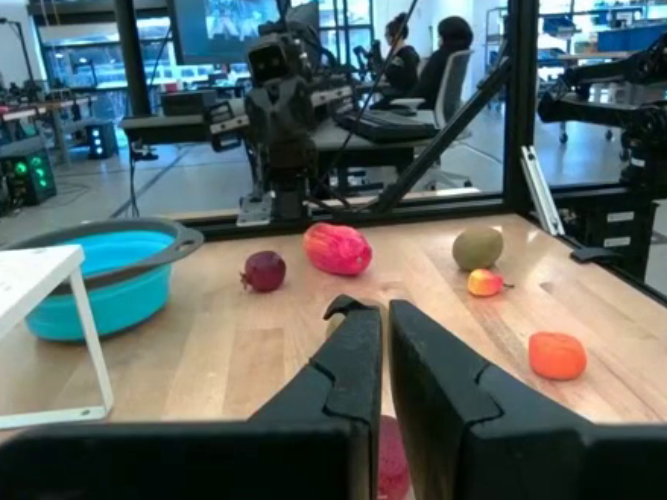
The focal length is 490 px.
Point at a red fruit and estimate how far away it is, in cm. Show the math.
Pixel: (265, 269)
Edge pixels: (263, 251), (263, 291)
Apparent size = 291 − 251 = 40 px
True size ≈ 4.6 cm
Distance from the camera = focal length × true size / apparent size = 490 × 4.6 / 40 = 56.4 cm
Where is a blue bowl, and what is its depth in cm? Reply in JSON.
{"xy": [134, 246], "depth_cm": 58.5}
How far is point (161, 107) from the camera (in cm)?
123.4
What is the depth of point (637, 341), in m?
0.425
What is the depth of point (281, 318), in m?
0.507
